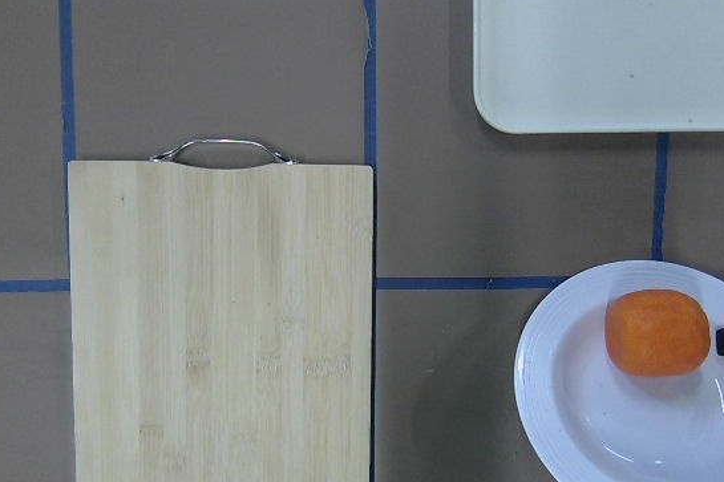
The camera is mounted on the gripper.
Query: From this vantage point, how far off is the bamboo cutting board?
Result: Approximately 50.6 cm.
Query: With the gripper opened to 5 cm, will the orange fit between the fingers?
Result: No.
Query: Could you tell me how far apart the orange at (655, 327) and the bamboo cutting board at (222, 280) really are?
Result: Approximately 34.8 cm.
